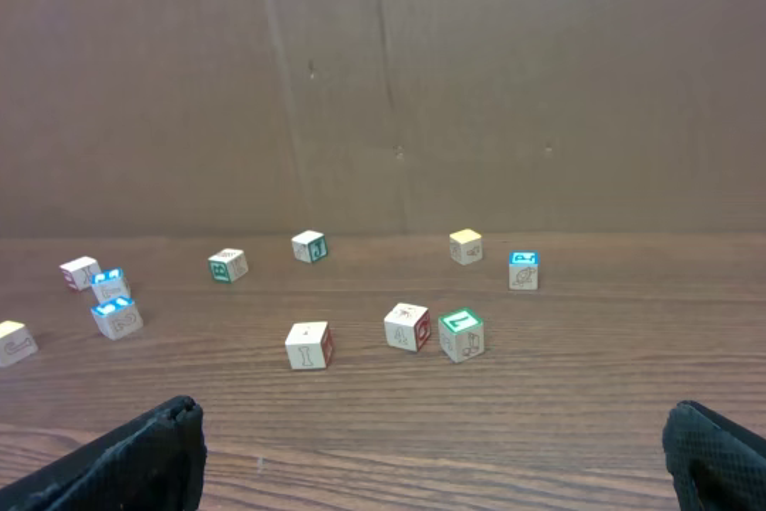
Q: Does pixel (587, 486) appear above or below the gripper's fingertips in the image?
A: In the image, pixel (587, 486) is below the gripper's fingertips.
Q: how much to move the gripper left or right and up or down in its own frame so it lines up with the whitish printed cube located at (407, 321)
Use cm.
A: The in-plane displacement from the gripper axis to the whitish printed cube located at (407, 321) amounts to 3.5 centimeters left and 15.0 centimeters down.
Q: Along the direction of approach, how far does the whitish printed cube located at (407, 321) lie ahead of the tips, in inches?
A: It's 10.6 inches.
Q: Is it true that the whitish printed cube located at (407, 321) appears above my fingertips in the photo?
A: Yes.
